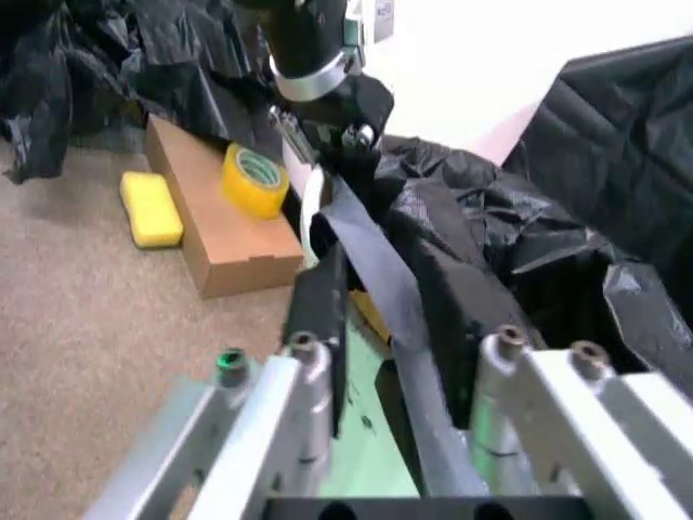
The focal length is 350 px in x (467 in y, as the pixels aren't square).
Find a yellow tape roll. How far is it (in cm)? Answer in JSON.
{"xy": [256, 184], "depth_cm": 61.9}
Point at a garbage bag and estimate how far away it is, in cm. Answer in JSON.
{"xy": [604, 146], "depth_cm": 39.3}
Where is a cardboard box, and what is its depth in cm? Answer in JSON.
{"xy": [236, 251], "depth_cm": 56.7}
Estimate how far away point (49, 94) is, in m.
0.462
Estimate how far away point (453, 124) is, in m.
0.542
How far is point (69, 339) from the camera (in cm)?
41.8
